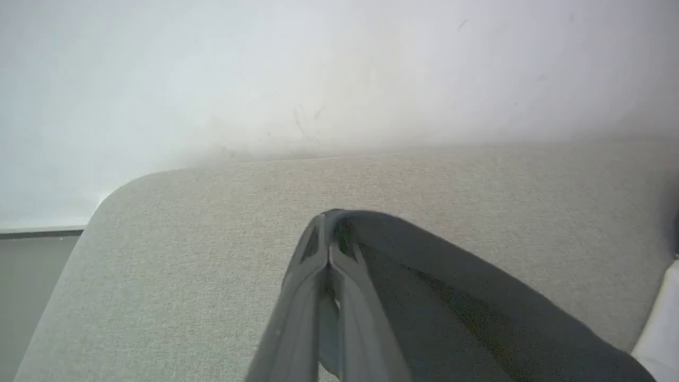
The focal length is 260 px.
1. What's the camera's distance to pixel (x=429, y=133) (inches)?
18.3 in
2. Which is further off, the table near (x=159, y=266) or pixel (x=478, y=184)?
Pixel (x=478, y=184)
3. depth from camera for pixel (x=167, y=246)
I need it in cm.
29.8 cm
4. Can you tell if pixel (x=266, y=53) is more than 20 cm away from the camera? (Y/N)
Y
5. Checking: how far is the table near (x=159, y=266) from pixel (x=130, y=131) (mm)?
324 mm
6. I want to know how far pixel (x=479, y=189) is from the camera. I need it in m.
0.336 m
